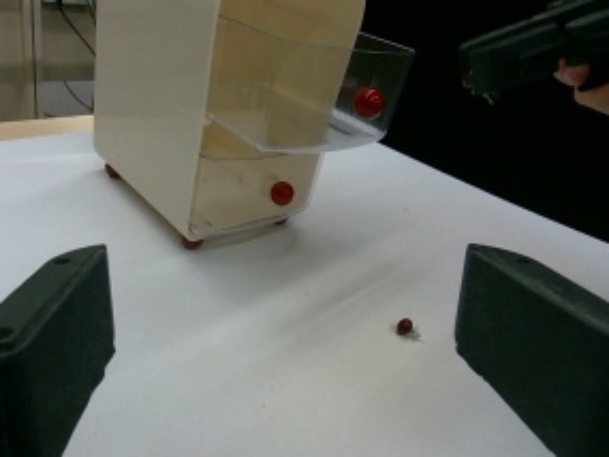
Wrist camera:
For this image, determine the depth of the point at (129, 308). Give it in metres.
roughly 0.275 metres

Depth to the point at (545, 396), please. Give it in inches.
roughly 3.3 inches

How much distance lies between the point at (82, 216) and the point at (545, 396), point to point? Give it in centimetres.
roughly 33.9 centimetres

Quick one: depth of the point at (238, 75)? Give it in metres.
roughly 0.253 metres

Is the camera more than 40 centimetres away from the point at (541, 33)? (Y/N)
N

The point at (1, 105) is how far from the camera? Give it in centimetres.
roughly 123.8 centimetres

